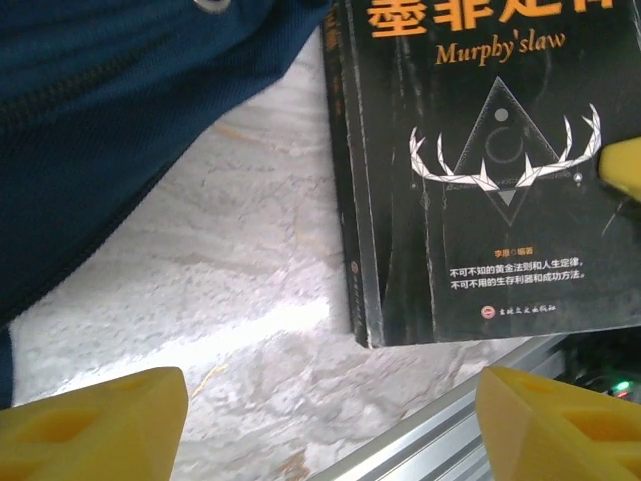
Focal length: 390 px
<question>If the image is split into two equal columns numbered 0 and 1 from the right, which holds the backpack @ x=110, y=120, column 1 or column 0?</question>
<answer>column 1</answer>
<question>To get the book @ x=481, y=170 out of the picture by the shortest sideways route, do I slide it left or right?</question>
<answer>right</answer>
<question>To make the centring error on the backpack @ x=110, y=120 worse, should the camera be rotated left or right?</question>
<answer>right</answer>
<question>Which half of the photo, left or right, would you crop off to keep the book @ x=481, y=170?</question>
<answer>left</answer>
